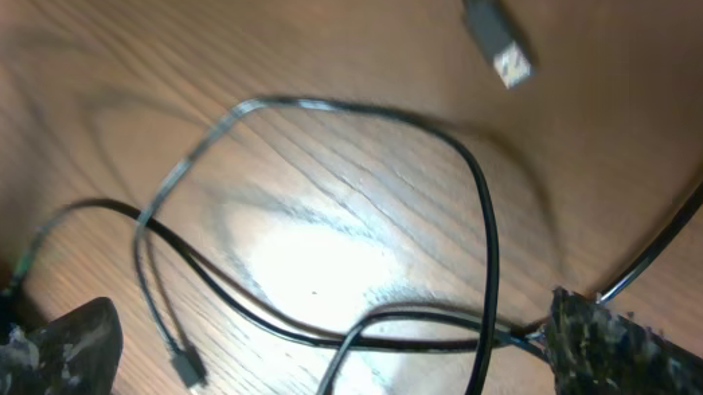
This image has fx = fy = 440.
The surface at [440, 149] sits 20.9 cm from the camera.
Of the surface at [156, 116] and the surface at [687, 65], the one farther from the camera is the surface at [156, 116].
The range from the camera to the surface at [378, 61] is 21.3 cm.
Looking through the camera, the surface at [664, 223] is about 18.7 cm away.
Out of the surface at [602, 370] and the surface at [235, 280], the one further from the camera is the surface at [235, 280].
